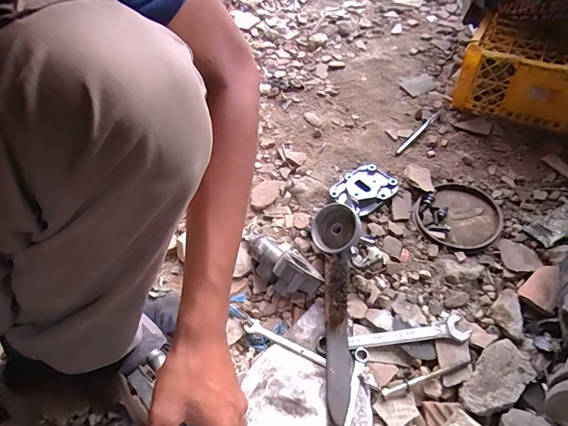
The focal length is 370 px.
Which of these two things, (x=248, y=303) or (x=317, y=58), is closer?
(x=248, y=303)

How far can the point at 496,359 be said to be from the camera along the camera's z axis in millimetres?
488

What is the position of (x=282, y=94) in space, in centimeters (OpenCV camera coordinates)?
(-0.3, -25.7, 81.6)

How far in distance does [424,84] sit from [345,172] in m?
0.31

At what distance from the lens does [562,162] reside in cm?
66.9

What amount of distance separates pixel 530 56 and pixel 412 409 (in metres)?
0.61

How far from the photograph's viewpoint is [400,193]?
0.67m

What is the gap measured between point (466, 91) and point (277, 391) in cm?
66.0

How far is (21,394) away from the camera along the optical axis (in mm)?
473

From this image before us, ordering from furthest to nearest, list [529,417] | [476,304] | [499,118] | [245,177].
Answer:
[499,118] > [476,304] > [529,417] > [245,177]

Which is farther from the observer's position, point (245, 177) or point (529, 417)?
point (529, 417)

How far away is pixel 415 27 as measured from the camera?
0.91 meters

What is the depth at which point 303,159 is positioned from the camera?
0.72 m

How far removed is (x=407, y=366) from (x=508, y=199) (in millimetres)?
342

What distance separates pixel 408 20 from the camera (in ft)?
3.02

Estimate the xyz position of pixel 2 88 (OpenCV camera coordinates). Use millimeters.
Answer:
(-122, -54, 162)

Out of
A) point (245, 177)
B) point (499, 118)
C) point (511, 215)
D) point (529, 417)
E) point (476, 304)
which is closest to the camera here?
point (245, 177)

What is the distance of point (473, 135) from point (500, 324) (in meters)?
0.37

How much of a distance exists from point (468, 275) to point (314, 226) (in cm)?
24.8

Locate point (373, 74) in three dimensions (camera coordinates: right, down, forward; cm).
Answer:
(20.2, -31.4, 85.0)

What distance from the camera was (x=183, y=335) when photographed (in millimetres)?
323

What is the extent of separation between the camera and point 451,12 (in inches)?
37.01

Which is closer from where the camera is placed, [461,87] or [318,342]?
[318,342]
